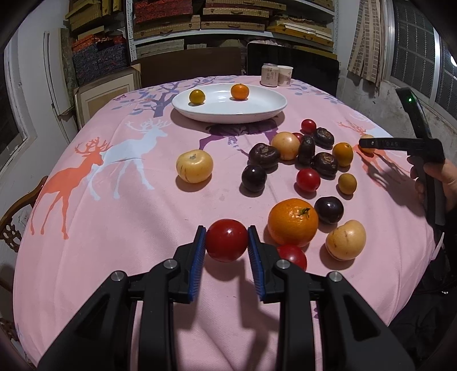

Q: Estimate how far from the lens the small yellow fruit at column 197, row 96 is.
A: around 369 millimetres
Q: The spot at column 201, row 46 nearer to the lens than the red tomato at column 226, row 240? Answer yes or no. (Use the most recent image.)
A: no
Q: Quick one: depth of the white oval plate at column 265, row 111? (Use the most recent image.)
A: around 279 millimetres
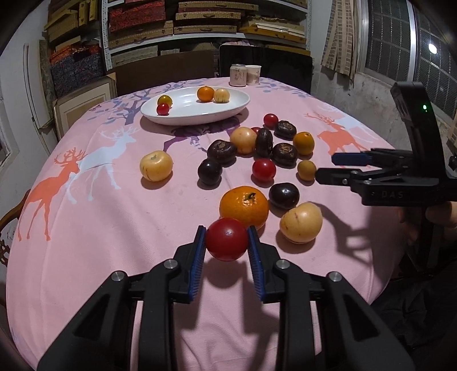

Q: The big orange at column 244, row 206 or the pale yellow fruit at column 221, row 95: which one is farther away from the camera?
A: the pale yellow fruit
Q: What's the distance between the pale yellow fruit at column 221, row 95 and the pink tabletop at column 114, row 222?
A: around 377 millimetres
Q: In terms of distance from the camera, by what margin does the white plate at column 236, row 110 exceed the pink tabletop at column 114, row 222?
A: around 156 millimetres
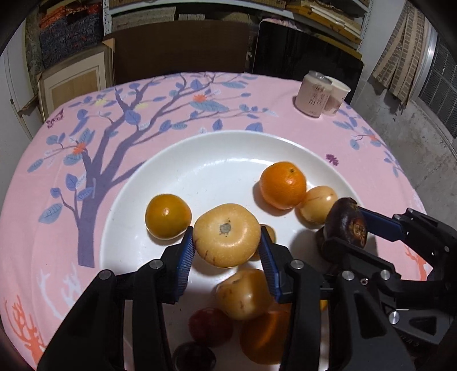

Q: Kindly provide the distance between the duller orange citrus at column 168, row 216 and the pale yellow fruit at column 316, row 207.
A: around 130 millimetres
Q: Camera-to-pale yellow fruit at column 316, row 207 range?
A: around 149 millimetres
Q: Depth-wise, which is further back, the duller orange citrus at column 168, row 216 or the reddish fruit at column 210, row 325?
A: the duller orange citrus
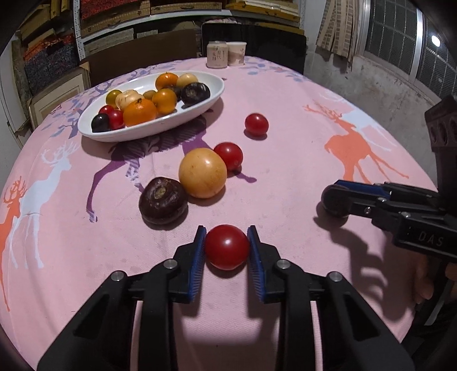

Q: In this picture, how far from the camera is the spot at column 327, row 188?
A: around 129 millimetres
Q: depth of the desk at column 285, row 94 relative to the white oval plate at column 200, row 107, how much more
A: around 127 millimetres
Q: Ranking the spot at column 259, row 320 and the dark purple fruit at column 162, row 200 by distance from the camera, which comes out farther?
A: the dark purple fruit at column 162, row 200
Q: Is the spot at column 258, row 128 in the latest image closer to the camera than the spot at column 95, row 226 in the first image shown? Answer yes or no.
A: no
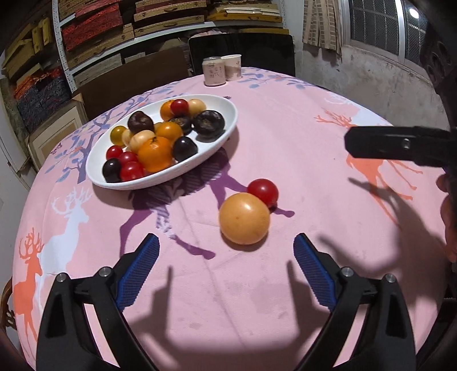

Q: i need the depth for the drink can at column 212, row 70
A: around 429 millimetres
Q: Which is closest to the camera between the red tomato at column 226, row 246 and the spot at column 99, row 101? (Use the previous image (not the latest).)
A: the red tomato at column 226, row 246
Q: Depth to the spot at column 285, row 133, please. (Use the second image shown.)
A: around 297 millimetres
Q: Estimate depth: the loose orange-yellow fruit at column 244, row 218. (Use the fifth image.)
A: around 133 millimetres
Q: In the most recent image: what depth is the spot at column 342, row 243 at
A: around 132 millimetres
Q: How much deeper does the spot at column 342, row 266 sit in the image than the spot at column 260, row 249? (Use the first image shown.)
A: around 39 millimetres
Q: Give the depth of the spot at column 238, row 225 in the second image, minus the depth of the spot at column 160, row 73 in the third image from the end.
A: -748 millimetres
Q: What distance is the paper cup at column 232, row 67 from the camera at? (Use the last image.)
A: around 454 millimetres
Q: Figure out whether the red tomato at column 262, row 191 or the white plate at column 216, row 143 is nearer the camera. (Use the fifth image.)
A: the red tomato
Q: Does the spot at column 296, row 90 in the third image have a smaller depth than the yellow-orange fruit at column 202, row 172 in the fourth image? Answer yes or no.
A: no
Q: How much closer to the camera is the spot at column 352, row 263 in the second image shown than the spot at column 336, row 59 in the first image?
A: 1026 millimetres
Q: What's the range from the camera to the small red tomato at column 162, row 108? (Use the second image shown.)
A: around 344 millimetres
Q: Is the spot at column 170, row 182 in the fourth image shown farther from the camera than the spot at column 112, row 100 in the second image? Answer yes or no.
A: no
